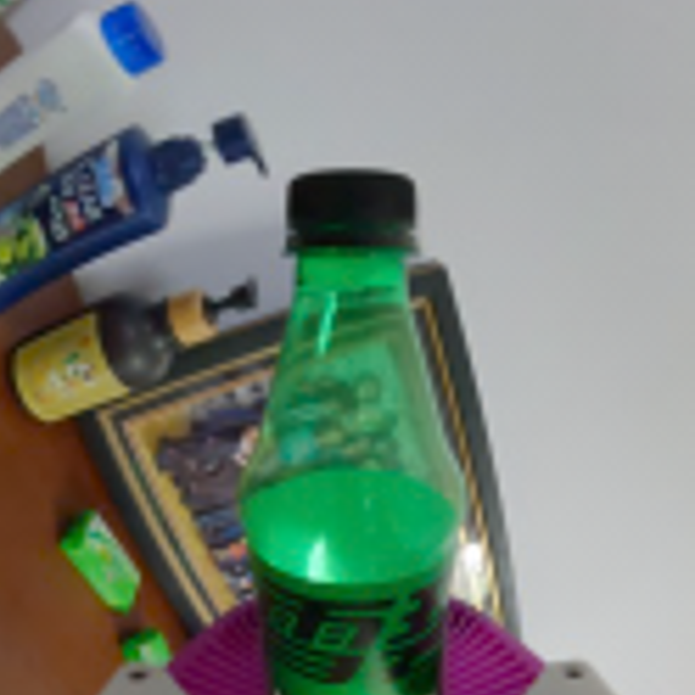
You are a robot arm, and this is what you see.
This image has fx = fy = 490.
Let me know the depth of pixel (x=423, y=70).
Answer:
Roughly 43 cm.
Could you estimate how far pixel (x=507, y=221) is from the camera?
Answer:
Roughly 46 cm.
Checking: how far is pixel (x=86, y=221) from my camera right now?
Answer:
Roughly 28 cm.
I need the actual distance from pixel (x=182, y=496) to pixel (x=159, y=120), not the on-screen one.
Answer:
Roughly 37 cm.
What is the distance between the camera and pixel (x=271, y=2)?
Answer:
Roughly 42 cm.
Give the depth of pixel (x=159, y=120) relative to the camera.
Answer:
Roughly 44 cm.
